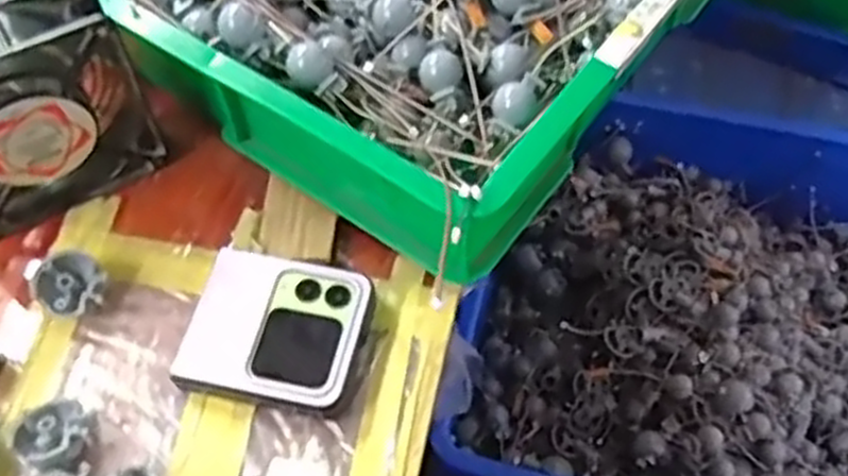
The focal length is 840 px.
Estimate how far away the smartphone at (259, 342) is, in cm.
43.1
